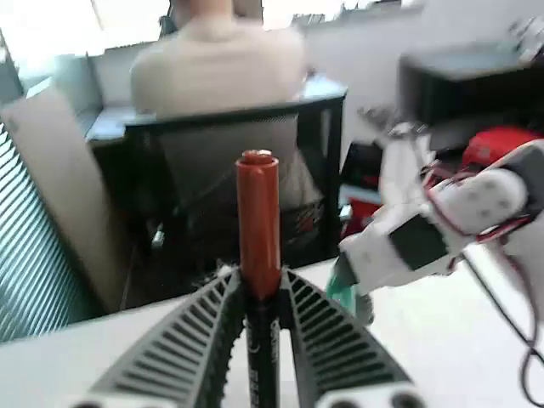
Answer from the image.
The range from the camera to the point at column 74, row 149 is 126 cm.
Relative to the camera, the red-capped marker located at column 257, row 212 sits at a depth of 12 cm.
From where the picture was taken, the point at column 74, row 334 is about 58 cm away.
